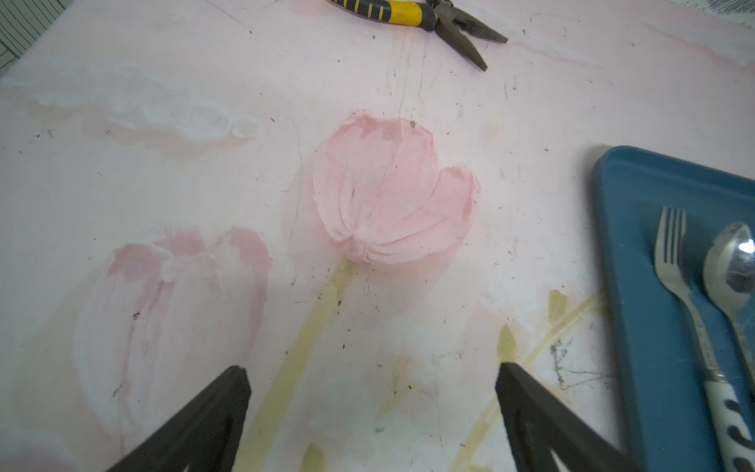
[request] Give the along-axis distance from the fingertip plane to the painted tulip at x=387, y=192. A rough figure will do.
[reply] The forward offset of the painted tulip at x=387, y=192 from the gripper's fingertips along the gripper's pointing direction is 10 centimetres.
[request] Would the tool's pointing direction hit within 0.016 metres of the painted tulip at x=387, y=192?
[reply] no
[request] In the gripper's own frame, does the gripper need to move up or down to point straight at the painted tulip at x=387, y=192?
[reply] In gripper coordinates, the vertical direction toward the painted tulip at x=387, y=192 is up.
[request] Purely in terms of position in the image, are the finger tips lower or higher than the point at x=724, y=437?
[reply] The finger tips are higher in the image.
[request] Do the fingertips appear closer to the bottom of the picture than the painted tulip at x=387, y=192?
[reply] Yes.
